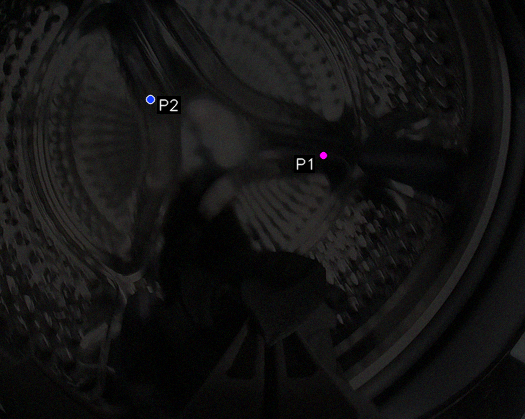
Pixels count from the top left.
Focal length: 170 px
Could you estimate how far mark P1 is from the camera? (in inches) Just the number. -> 10.6
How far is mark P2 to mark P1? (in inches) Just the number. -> 10.0
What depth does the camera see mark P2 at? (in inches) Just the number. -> 6.0
